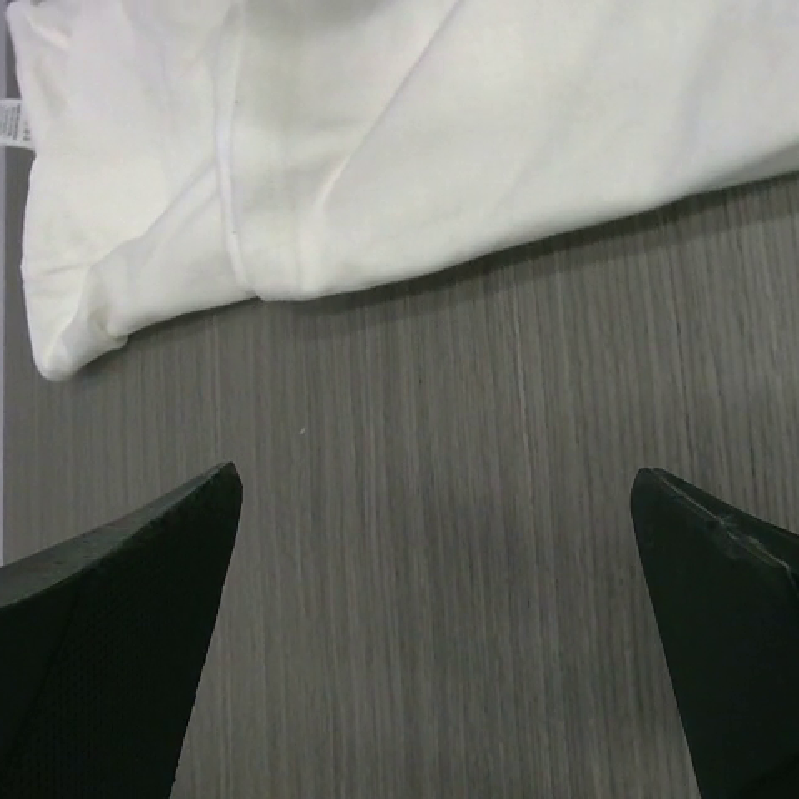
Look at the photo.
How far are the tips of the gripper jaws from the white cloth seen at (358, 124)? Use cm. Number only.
16.3

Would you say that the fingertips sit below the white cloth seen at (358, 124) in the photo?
yes

